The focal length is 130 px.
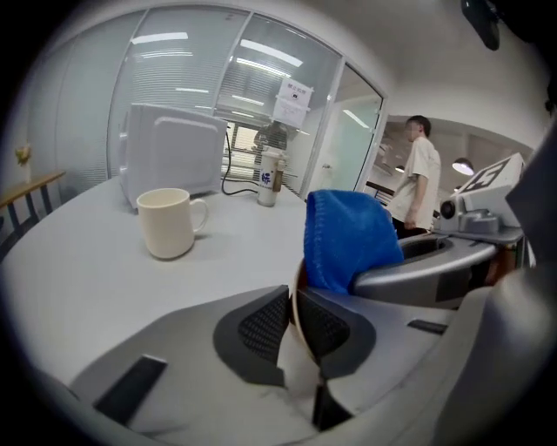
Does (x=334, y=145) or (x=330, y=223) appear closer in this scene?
(x=330, y=223)

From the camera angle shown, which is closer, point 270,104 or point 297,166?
point 270,104

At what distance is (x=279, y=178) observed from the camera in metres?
0.40

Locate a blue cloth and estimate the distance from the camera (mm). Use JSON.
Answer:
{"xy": [348, 237], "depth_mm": 79}

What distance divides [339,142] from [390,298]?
79.93 inches

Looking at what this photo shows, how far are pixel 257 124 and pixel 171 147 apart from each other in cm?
102.7

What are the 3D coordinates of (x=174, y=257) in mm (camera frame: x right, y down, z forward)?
(-180, 61, 171)

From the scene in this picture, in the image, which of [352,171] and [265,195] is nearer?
[265,195]

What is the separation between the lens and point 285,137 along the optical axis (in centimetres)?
115.9

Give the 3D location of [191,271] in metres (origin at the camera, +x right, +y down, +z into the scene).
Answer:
(-0.139, 0.077, 0.163)

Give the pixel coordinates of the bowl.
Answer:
[300,273]

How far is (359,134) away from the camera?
1.57m

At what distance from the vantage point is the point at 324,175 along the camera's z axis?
1.93 meters

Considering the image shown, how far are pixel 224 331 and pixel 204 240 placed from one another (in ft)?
0.74

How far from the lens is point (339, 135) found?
1.54 meters

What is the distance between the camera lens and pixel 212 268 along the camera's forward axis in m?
0.18

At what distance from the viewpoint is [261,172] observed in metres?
0.41

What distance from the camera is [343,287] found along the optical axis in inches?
3.10

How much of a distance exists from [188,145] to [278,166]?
26.3cm
